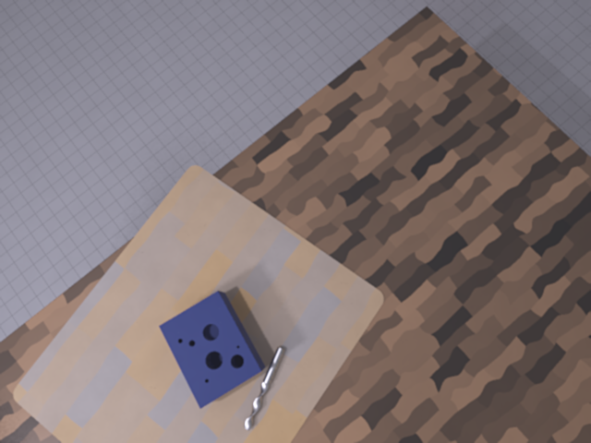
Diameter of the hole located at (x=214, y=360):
0.026 m
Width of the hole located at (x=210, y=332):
0.025 m
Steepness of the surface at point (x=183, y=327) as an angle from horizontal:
0 deg
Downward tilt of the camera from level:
77 deg
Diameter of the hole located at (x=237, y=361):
0.020 m
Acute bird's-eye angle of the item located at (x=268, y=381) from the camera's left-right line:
66 deg
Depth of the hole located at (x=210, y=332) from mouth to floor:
0.017 m
